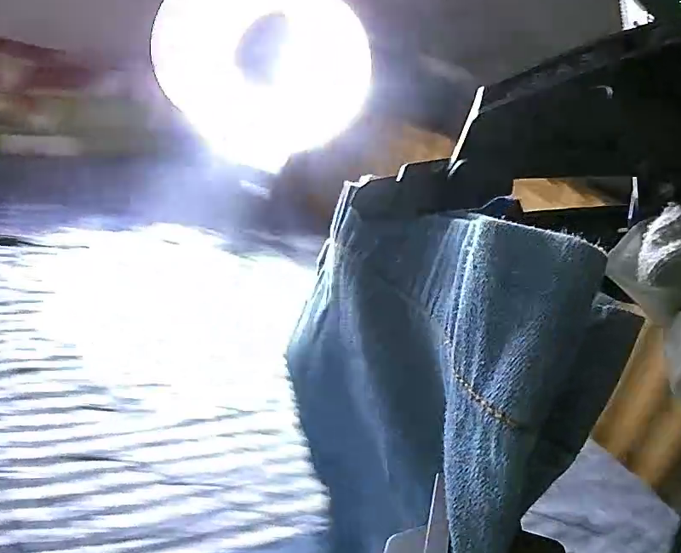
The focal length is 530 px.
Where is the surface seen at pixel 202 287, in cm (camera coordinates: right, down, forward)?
(-20.7, 1.1, 76.4)

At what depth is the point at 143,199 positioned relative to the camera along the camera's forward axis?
1.107 meters

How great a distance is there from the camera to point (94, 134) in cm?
131.9

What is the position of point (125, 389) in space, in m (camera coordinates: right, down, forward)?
(-0.228, 0.106, 0.505)

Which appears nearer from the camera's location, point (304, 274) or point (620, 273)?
point (620, 273)

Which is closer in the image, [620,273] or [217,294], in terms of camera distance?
[620,273]

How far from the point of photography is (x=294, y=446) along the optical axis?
18.81 inches

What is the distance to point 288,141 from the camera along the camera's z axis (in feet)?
2.847

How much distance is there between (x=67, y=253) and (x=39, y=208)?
27.0 cm

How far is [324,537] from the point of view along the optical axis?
37.0cm

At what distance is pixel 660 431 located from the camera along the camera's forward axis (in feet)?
1.735

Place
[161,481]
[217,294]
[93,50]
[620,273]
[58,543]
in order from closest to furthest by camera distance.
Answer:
[620,273] → [58,543] → [161,481] → [217,294] → [93,50]

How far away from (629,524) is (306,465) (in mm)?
334

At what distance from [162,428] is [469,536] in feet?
1.432

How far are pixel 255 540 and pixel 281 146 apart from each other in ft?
2.155

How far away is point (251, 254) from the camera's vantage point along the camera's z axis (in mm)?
930

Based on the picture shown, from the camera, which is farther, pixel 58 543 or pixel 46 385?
pixel 46 385

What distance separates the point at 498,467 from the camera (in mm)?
80

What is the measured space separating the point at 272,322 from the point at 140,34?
1424mm

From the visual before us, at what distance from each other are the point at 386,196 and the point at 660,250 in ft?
0.279

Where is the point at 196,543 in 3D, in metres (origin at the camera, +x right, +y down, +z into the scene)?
(-0.117, 0.188, 0.343)

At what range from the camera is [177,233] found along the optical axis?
37.57 inches

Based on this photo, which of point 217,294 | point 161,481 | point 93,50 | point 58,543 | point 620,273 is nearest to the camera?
point 620,273
